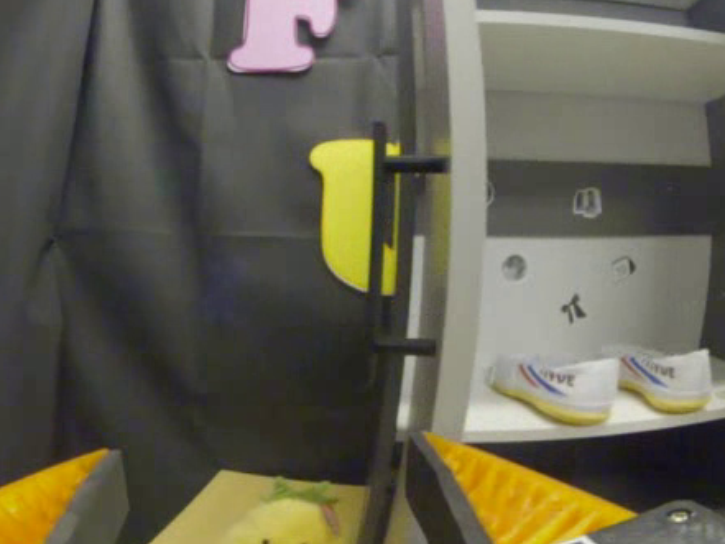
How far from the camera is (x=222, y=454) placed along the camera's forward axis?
1.06m

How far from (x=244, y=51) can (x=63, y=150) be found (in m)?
0.49

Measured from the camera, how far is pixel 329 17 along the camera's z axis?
1.06 m

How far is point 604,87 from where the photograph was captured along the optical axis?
2.446 ft

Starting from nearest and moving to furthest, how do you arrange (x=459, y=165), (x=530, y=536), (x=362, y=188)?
(x=530, y=536), (x=459, y=165), (x=362, y=188)

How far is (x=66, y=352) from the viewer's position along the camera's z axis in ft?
3.35

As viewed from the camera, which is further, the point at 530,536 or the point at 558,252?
the point at 558,252

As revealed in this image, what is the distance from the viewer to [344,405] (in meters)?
1.05

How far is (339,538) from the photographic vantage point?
2.049ft

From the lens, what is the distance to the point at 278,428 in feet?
3.46

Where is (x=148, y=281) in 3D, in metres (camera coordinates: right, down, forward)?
(-0.443, 0.032, 1.037)

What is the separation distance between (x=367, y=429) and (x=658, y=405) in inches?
25.58

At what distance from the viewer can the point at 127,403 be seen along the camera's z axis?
3.402 feet

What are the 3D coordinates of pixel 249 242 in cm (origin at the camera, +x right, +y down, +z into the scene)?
(-22.9, -6.6, 104.7)

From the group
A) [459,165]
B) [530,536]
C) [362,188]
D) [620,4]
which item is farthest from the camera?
[362,188]

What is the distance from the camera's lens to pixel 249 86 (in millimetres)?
1060

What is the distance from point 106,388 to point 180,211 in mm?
478

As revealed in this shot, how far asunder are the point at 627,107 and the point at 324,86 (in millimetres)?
630

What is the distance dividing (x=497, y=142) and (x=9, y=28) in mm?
986

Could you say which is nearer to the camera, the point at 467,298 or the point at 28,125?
the point at 467,298

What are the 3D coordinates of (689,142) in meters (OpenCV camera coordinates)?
(0.598, -0.225, 0.785)

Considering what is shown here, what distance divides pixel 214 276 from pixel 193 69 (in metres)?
0.54

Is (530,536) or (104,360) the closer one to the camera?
(530,536)
